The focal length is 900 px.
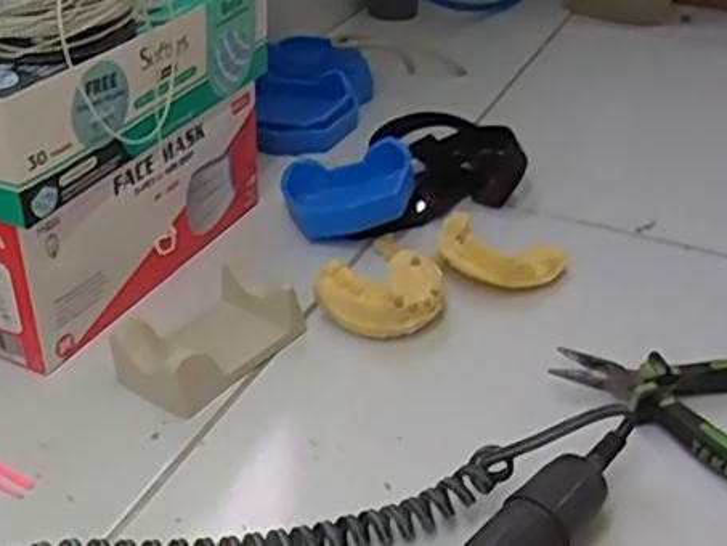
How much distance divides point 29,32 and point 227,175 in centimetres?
17.0

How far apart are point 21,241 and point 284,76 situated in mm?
324

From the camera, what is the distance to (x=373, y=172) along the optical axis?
55.4 centimetres

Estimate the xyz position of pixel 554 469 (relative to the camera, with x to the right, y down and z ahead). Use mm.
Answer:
(75, 78, 359)

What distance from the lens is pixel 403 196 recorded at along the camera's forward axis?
523 millimetres

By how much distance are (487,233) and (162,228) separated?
208mm

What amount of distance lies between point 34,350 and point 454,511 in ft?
0.689

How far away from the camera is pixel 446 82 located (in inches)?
30.05

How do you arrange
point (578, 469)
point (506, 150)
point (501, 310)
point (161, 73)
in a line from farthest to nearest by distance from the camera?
point (506, 150) > point (501, 310) > point (161, 73) > point (578, 469)

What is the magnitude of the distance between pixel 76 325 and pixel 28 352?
2.6 centimetres

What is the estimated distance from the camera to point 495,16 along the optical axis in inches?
33.61

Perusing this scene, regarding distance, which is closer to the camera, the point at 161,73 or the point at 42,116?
the point at 42,116

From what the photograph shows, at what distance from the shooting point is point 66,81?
369mm

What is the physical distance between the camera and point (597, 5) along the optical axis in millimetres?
921

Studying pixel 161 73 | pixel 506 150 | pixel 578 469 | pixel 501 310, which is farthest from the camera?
pixel 506 150

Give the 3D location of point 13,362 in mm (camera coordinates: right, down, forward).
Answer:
(-170, 43, 428)

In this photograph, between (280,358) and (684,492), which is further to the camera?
(280,358)

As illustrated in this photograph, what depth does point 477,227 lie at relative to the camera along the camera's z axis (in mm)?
568

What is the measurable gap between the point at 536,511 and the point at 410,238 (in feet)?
0.779

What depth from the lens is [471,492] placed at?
0.365 m

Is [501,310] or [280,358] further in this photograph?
[501,310]

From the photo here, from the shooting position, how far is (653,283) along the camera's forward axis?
0.565 m

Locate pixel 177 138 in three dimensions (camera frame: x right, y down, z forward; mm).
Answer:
(-97, -70, 463)
